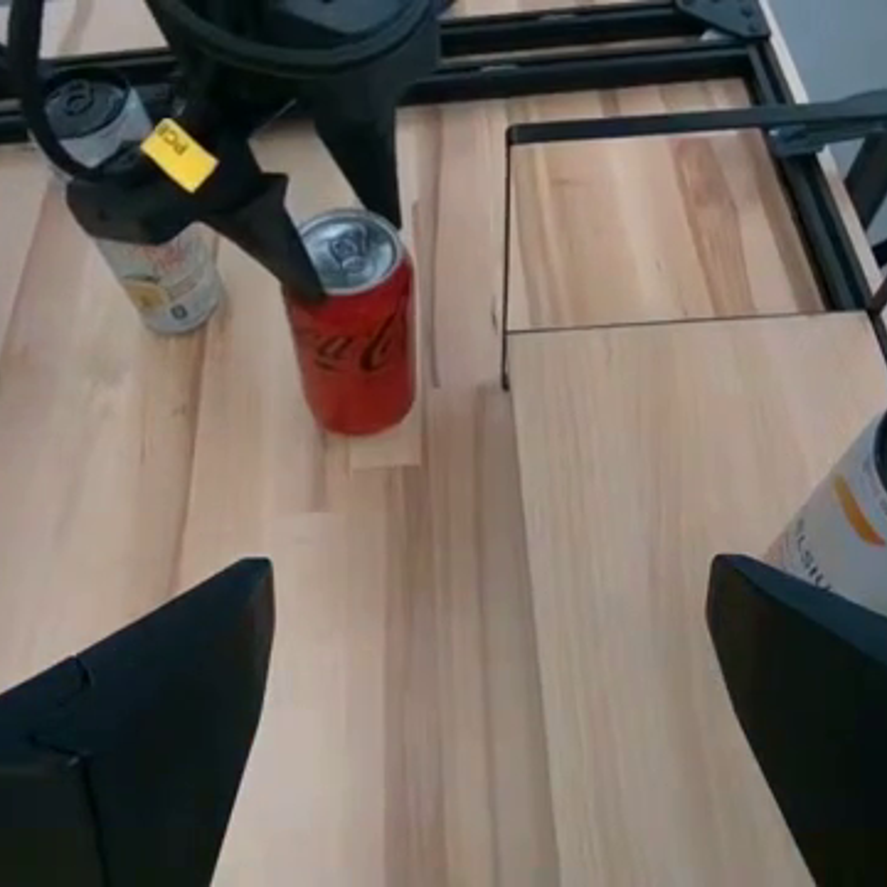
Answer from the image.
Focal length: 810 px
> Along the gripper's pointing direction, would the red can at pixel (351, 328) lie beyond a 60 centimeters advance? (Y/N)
N
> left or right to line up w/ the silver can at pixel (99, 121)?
left
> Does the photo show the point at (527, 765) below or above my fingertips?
below
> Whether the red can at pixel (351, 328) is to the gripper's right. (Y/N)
N
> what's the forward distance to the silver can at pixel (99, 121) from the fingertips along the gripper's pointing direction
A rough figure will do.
~0.33 meters
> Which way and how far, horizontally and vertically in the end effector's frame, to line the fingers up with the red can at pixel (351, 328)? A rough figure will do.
0.05 meters to the left, then 0.03 meters down
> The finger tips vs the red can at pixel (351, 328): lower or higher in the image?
lower
